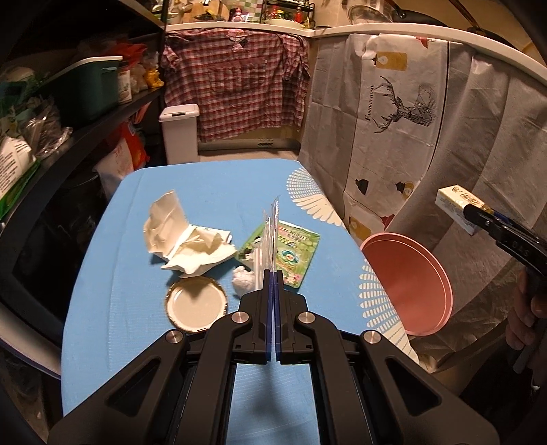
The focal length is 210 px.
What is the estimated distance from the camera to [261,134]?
4.152 ft

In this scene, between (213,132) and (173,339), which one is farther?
(213,132)

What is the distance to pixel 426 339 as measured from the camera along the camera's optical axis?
15.76 inches

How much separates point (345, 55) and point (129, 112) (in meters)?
0.822

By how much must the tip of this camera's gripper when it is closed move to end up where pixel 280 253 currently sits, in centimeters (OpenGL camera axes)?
(1.0, -0.7, -16.0)

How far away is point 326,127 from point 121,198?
0.873 metres

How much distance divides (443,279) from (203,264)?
0.482 m

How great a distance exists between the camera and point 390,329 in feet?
0.736

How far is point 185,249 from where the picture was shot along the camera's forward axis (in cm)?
25.6

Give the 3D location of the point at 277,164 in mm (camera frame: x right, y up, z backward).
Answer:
(8, 149, -527)

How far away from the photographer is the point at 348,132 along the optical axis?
2.355 ft

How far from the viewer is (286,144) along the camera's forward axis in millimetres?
1361

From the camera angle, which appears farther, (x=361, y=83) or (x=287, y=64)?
(x=287, y=64)

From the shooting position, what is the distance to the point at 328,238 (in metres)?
0.346

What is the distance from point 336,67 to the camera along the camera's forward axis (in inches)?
28.23

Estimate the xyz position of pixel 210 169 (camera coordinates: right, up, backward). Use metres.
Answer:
(-0.151, 0.128, -0.475)

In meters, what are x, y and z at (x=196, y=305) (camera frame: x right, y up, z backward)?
(-0.094, -0.101, -0.231)

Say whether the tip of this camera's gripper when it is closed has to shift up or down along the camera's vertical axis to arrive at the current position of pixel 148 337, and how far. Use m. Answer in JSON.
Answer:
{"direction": "down", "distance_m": 0.098}

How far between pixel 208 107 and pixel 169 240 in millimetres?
995

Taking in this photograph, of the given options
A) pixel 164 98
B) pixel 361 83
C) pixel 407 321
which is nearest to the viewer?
pixel 407 321

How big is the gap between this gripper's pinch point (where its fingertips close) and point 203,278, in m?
0.160

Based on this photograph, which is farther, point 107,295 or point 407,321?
point 407,321

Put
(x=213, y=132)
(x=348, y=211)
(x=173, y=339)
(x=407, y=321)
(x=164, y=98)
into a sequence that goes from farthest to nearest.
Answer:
(x=213, y=132) → (x=164, y=98) → (x=348, y=211) → (x=407, y=321) → (x=173, y=339)

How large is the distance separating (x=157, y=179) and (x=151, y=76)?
79.2 cm

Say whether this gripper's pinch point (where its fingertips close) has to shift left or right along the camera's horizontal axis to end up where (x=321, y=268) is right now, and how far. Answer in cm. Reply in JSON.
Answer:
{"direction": "right", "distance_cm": 7.0}

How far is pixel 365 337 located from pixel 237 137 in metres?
1.327

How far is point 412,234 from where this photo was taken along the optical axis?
465mm
